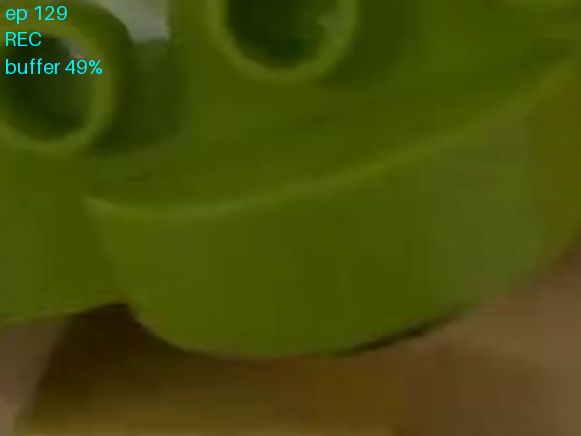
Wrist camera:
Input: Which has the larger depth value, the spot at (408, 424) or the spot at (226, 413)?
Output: the spot at (408, 424)
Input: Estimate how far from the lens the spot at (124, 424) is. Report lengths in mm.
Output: 70 mm
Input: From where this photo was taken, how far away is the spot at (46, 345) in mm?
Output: 89 mm
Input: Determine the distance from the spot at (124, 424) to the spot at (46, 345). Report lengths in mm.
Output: 22 mm
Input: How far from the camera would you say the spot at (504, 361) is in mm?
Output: 89 mm
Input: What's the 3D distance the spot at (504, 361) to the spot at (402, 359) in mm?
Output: 11 mm
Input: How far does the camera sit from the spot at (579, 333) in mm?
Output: 88 mm
